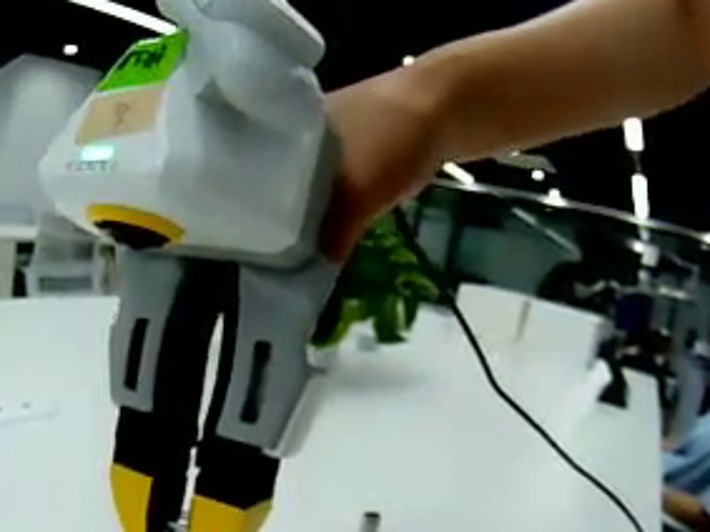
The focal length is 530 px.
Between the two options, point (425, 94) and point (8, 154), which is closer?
point (425, 94)

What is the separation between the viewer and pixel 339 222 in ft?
0.608

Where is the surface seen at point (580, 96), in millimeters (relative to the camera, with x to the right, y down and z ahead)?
(107, -84, 229)

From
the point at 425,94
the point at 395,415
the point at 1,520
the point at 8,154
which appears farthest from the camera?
the point at 8,154

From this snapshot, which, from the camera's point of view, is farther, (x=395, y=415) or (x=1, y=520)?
(x=395, y=415)

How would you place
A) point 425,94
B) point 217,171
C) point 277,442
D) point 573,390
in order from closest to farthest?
point 217,171 → point 277,442 → point 425,94 → point 573,390

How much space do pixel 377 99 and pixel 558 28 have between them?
0.104 metres

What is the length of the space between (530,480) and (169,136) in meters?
0.565

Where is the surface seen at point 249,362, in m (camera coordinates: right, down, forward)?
(-0.034, 0.031, 0.167)

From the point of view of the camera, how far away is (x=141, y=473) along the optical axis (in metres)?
0.171

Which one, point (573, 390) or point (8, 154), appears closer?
point (573, 390)

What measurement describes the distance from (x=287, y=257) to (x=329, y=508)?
12.87 inches

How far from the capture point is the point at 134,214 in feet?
0.402

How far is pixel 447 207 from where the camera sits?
572.5 cm

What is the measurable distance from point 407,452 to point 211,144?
1.711 feet

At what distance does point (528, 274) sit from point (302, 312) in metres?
5.627

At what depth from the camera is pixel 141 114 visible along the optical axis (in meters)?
0.114

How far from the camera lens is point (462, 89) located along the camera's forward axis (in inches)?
8.49

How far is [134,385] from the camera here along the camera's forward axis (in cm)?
17.9

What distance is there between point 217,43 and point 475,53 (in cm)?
14.4

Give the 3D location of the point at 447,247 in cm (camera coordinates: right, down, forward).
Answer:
(100.1, -21.9, 571.3)

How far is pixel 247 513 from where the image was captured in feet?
0.521

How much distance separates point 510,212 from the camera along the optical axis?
5655 mm
